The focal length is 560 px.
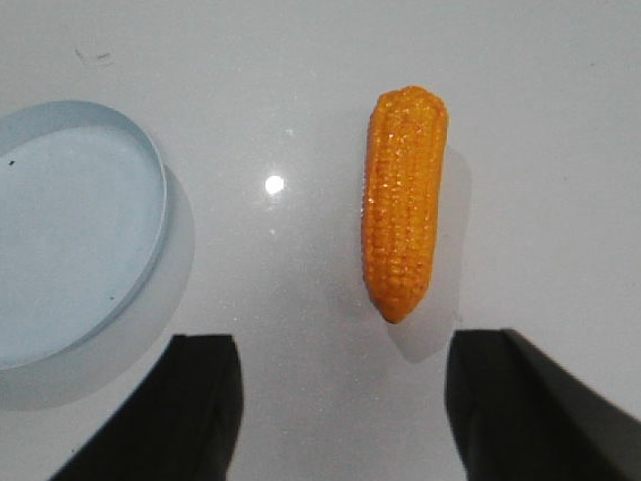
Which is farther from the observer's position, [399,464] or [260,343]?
[260,343]

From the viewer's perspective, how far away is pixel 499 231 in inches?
12.60

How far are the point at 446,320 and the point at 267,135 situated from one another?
6.71 inches

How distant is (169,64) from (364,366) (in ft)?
0.874

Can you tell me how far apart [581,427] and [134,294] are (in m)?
0.304

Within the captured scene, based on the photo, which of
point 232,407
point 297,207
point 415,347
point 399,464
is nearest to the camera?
point 232,407

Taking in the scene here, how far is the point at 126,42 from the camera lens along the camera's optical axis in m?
0.433

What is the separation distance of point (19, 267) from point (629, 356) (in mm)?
362

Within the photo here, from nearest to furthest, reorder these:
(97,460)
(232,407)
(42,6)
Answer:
(97,460) → (232,407) → (42,6)

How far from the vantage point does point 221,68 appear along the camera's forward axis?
40.6cm

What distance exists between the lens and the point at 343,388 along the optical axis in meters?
0.304

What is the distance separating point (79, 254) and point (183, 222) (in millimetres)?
70

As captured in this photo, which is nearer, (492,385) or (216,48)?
(492,385)

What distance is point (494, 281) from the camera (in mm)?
310

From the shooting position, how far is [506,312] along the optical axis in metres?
0.303

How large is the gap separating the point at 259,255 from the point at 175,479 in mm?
268

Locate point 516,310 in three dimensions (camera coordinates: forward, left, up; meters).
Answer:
(0.302, -0.106, -0.037)

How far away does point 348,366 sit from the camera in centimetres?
30.7

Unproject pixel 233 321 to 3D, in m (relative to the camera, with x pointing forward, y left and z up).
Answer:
(0.330, 0.051, -0.047)

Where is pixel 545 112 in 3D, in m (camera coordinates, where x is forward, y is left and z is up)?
(0.344, -0.139, 0.079)

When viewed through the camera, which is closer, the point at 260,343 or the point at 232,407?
the point at 232,407

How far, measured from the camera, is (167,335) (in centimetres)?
33.4

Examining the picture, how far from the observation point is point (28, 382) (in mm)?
338
